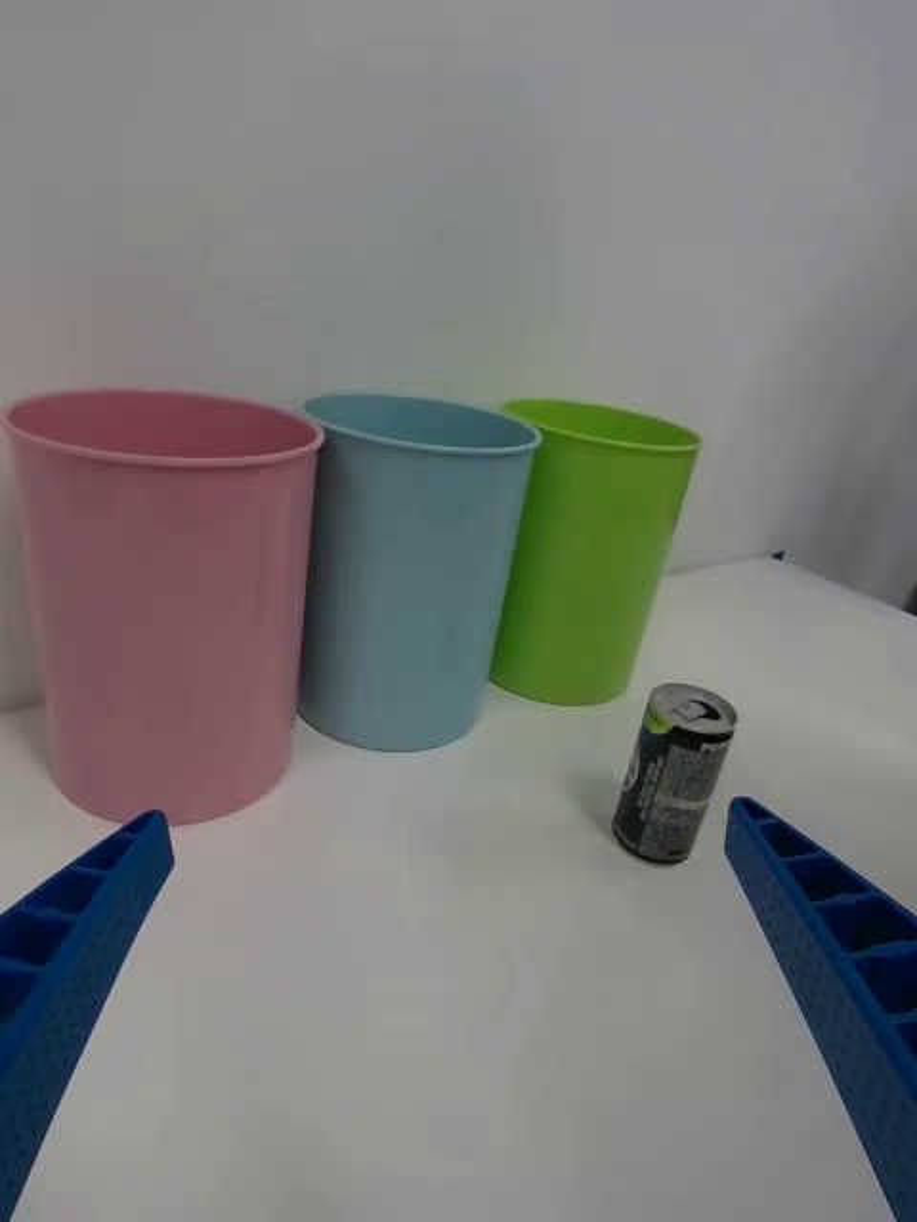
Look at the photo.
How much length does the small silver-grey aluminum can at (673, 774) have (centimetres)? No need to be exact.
11 cm
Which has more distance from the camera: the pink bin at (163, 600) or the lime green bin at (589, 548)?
The lime green bin
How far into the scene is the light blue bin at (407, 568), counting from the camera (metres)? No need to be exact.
0.47 m
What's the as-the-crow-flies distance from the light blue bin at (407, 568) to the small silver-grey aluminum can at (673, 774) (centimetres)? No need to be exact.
20 cm
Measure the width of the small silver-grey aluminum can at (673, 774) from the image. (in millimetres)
48 mm
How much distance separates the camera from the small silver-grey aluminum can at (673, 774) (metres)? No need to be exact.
0.43 m
